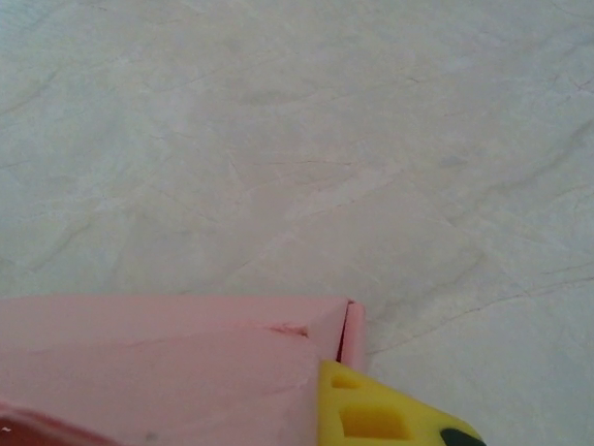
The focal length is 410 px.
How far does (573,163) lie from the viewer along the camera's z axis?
201mm

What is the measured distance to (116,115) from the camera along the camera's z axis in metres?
0.274

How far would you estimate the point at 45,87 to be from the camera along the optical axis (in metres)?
0.300

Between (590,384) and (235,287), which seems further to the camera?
(235,287)

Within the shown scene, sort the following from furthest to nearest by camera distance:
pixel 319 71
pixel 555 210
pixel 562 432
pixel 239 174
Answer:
1. pixel 319 71
2. pixel 239 174
3. pixel 555 210
4. pixel 562 432

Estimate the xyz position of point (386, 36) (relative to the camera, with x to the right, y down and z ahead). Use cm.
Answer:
(5.8, -12.0, 26.1)

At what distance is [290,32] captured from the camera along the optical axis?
0.278 meters

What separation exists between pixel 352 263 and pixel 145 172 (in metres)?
0.139

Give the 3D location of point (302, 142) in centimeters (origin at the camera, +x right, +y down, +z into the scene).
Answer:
(0.3, -4.6, 23.7)

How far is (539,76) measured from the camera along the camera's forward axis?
0.745 ft

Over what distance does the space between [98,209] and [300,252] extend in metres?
0.127

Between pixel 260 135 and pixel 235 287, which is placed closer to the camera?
pixel 235 287

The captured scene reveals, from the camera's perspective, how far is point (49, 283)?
227 mm

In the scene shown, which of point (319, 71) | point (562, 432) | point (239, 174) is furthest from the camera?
point (319, 71)

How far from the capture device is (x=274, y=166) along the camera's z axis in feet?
0.764

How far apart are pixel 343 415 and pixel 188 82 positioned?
256 millimetres

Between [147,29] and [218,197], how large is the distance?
167 millimetres

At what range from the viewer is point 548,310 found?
17.4cm

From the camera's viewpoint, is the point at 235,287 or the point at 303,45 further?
the point at 303,45

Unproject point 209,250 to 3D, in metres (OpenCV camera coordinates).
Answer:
(-0.047, 0.015, 0.217)

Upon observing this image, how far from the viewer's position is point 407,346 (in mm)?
178

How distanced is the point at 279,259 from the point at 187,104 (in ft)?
0.422

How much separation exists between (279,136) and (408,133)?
0.074m
